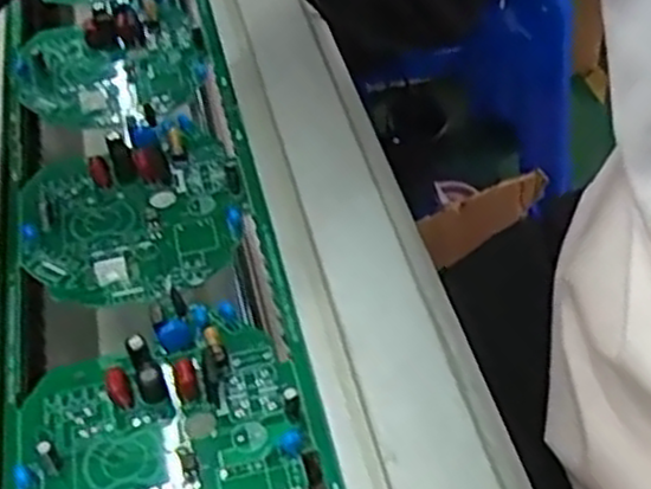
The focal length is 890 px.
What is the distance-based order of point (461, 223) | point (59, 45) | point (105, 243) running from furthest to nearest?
1. point (461, 223)
2. point (59, 45)
3. point (105, 243)

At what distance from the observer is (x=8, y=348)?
0.290 meters

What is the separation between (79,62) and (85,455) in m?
0.210

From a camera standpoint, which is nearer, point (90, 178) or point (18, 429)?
point (18, 429)

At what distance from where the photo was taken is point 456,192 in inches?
55.26

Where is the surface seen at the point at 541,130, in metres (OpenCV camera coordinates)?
(0.272, -0.143, 1.124)

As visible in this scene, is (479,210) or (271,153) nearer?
(271,153)

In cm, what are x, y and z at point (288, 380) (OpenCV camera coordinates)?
(-1.2, 4.3, 27.8)

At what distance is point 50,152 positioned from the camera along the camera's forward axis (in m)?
0.427

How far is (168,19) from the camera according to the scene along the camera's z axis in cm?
42.8

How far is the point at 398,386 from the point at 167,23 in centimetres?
23.9

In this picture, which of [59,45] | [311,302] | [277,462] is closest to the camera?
[277,462]

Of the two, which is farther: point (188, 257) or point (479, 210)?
point (479, 210)

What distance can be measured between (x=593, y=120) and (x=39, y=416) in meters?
1.421

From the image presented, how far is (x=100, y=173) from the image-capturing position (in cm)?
34.4

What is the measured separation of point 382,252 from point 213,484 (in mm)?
129

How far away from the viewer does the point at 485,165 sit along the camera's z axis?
4.726ft

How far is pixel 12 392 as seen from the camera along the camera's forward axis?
0.278m

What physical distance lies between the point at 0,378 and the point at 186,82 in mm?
167

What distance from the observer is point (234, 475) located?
0.256m

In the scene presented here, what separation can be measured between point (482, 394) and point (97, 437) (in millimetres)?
114

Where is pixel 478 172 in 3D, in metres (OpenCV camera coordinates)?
(0.248, -0.117, 1.444)

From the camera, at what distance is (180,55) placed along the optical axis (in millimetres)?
406
